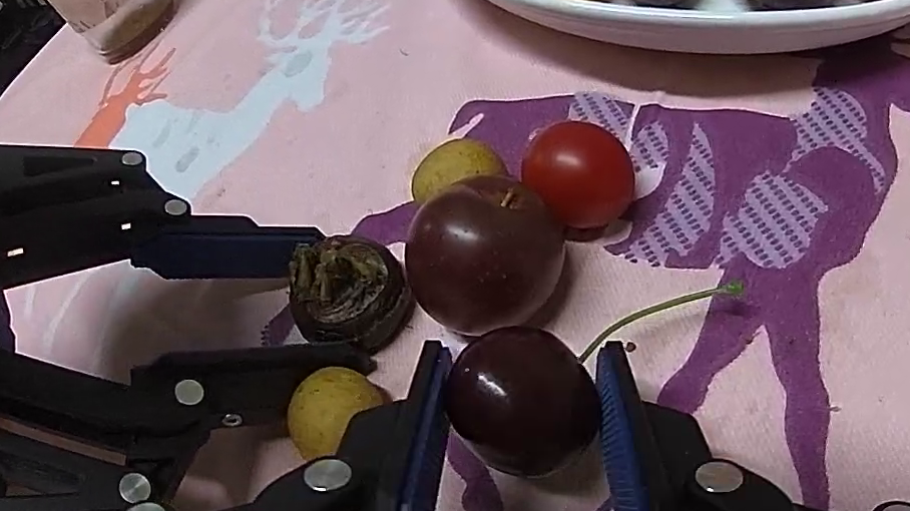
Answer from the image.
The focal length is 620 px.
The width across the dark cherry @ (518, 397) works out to 1.2 inches.
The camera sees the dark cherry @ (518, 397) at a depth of 4.2 inches.
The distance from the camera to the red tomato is 6.2 inches.
